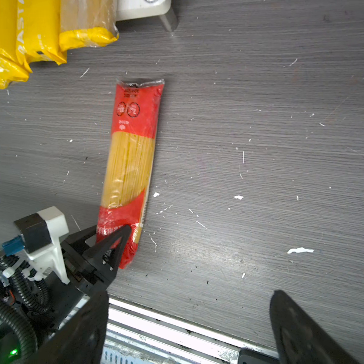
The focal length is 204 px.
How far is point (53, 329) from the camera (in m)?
0.24
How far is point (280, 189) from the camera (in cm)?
29.9
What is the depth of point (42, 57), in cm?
29.8
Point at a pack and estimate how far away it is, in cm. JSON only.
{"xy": [133, 151], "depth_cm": 30.7}
